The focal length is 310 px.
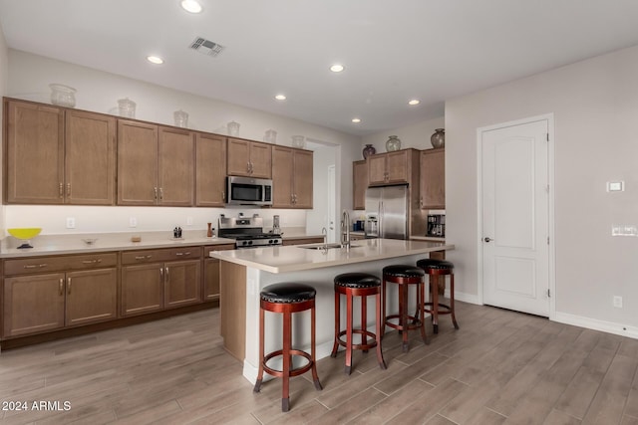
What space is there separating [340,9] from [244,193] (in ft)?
9.53

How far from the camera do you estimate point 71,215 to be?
3639 mm

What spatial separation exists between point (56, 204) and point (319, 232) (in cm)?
521

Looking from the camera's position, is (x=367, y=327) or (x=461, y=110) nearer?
(x=367, y=327)

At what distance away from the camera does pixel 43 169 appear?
3268 mm

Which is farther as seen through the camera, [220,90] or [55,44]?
[220,90]

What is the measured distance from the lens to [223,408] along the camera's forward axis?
202cm

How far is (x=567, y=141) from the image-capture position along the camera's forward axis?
3.59 meters

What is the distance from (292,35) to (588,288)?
4129 mm

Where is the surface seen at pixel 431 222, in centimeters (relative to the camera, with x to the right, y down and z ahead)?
(202, 18, 562)

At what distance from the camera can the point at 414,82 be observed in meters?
4.04

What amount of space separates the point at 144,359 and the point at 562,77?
5.27m

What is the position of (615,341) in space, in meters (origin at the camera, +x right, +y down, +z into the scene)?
(2.91, 1.27, 3.06)

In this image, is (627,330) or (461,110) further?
(461,110)

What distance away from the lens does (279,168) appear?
5.27 meters

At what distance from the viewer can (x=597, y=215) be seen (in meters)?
3.38

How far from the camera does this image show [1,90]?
3051mm

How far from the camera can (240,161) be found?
15.7ft

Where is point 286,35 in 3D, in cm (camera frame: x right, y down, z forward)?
(-31, -170, 299)

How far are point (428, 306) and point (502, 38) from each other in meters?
2.99

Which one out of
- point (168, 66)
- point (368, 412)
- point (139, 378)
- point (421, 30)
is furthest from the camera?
point (168, 66)

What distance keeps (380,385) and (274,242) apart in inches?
113

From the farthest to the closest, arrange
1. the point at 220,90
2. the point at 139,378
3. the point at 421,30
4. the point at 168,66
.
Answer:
1. the point at 220,90
2. the point at 168,66
3. the point at 421,30
4. the point at 139,378
